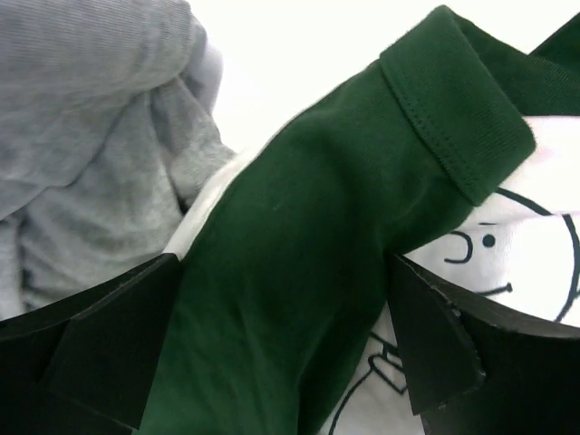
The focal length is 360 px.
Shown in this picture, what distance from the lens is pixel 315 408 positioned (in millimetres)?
144

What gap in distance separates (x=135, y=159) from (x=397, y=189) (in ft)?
0.348

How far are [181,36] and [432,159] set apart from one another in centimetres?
9.6

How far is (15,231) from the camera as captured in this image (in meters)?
0.174

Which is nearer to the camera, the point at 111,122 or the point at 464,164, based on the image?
the point at 464,164

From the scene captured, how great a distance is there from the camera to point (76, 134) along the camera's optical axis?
13.5 centimetres

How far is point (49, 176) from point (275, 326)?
112mm

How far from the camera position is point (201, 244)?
0.139m

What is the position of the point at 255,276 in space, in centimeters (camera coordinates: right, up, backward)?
(-1.4, -2.1, -13.6)

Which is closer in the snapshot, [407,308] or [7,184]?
[407,308]

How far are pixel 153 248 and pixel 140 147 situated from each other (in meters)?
0.050

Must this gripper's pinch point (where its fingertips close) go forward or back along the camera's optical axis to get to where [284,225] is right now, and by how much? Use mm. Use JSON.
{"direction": "back", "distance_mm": 18}

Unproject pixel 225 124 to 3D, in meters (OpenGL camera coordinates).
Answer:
(-0.033, 0.047, -0.172)

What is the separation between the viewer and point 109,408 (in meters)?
0.096

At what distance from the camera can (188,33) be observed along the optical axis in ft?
0.410

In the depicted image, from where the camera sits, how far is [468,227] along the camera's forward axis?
0.127 m

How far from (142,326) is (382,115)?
0.355ft

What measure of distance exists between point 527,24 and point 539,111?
2.02 inches

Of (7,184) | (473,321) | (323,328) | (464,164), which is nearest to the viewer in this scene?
(473,321)

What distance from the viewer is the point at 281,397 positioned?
0.143 meters

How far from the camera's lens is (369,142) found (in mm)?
122

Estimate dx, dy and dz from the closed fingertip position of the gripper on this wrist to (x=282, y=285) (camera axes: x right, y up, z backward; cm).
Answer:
(0.2, -0.8, 1.3)

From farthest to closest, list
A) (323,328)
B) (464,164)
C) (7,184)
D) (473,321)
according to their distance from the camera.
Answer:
(7,184)
(323,328)
(464,164)
(473,321)

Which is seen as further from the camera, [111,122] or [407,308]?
[111,122]

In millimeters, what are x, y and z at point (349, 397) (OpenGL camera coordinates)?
(23, -72, -144)

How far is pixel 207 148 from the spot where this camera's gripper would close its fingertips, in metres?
0.063

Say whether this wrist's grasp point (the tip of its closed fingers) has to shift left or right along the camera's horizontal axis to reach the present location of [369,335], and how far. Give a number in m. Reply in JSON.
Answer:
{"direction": "right", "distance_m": 0.036}
